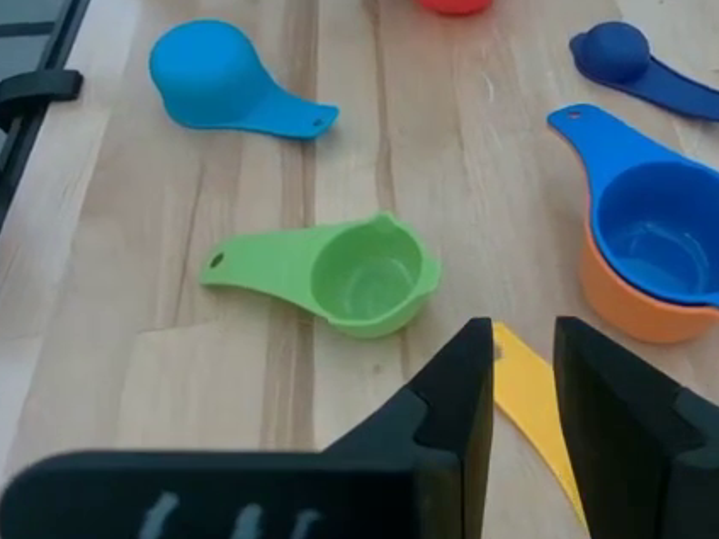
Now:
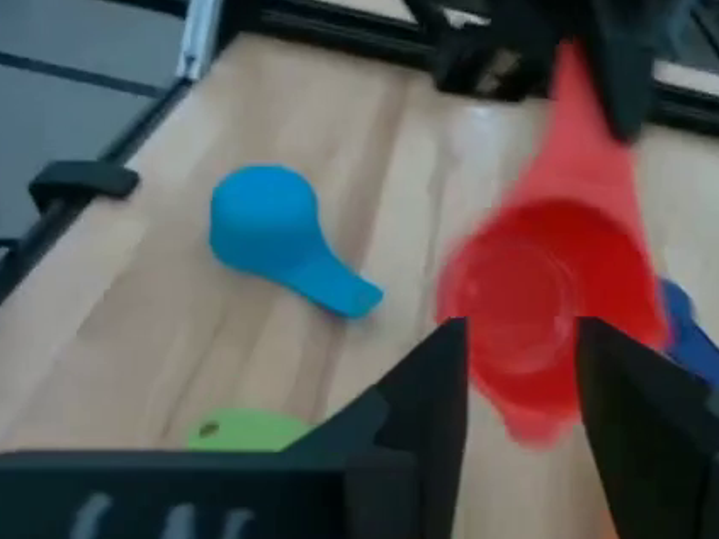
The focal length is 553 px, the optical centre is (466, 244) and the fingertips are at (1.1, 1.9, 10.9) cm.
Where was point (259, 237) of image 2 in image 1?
[209, 93]
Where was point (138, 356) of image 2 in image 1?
[139, 223]
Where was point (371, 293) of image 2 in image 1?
[328, 112]
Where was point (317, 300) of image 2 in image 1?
[281, 134]
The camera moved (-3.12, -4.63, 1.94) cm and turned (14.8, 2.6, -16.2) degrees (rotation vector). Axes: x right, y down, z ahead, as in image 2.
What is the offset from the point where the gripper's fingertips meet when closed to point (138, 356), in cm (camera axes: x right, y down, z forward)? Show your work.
Same point in image 1: (139, 223)
Lens distortion: small
Corrected for the turn = (139, 223) rotated by (-14.8, -2.6, 16.2) degrees = (103, 269)
Shift in y = 269 - 356 = -87 px
Pixels from centre = 269 - 244 = 25 px
Depth = (focal length · move down - pixels from centre · move ahead) / shift = (553 · (-4.63) - 25 · 1.94) / (-87) = (-2560.39 - 48.5) / (-87) = -2608.89 / (-87) = 30.0 cm
Right of the camera ≈ -18.0 cm
Down from the camera ≈ 6.1 cm
Offset = (right, down, depth) - fingertips = (-18.0, 6.1, 30.0) - (1.1, 1.9, 10.9) = (-19.1, 4.2, 19.1) cm
Between the fingers? no
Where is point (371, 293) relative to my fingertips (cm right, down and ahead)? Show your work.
Same point in image 1: (328, 112)
Lens distortion: small
Corrected for the turn = (328, 112) rotated by (-14.8, -2.6, 16.2) degrees = (328, 219)
Shift in y = 219 - 293 = -74 px
Pixels from centre = 219 - 244 = -25 px
Depth = (focal length · move down - pixels from centre · move ahead) / shift = (553 · (-4.63) - (-25) · 1.94) / (-74) = (-2560.39 - (-48.5)) / (-74) = -2511.89 / (-74) = 33.9 cm
Right of the camera = (x - centre x) · depth / focal length = (371 - 466) · 33.9 / 553 = -5.8 cm
Down from the camera = (y - centre y) · depth / focal length = (293 - 244) · 33.9 / 553 = 3.0 cm
Offset = (right, down, depth) - fingertips = (-5.8, 3.0, 33.9) - (1.1, 1.9, 10.9) = (-6.9, 1.1, 23.0) cm
Between the fingers? no
